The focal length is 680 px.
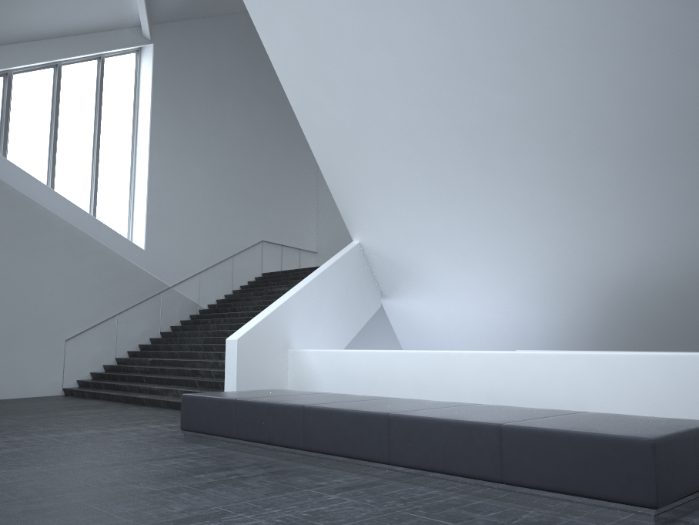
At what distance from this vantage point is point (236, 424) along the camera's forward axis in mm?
7569

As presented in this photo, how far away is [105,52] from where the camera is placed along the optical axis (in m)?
17.9

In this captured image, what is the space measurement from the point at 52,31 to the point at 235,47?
24.0ft

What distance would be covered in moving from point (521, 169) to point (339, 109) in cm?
384

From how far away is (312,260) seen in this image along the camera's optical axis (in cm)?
2573

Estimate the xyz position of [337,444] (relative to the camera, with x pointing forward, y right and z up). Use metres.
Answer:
(6.42, -0.11, -1.70)

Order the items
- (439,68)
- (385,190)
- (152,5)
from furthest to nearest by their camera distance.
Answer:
(152,5) → (385,190) → (439,68)

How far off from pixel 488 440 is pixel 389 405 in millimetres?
1754

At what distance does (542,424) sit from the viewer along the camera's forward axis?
519cm

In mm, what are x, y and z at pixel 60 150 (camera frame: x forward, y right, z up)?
(17083, -7210, 2786)

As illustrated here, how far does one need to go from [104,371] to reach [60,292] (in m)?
2.30

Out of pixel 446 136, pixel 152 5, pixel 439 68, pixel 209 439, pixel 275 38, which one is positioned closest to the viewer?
pixel 209 439

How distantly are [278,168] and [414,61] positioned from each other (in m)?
13.8

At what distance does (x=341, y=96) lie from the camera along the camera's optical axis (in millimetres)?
12753

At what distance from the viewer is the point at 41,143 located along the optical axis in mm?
16642

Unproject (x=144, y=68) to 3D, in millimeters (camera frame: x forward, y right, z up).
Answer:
(19291, -5795, 5482)

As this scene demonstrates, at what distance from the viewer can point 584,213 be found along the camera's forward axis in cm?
1101

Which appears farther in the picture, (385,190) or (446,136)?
(385,190)

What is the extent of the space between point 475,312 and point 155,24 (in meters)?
12.0

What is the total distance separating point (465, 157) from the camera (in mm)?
11833

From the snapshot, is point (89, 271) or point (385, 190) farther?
point (89, 271)

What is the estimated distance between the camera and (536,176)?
36.2ft

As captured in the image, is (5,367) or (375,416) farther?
(5,367)
